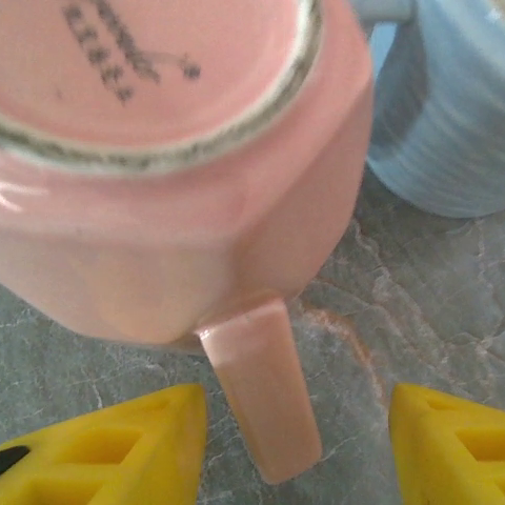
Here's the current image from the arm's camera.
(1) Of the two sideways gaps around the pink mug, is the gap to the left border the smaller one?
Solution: yes
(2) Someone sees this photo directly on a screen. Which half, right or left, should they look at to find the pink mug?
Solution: left
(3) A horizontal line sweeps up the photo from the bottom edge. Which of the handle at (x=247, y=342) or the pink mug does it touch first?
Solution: the handle
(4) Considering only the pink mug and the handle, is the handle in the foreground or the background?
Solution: the background
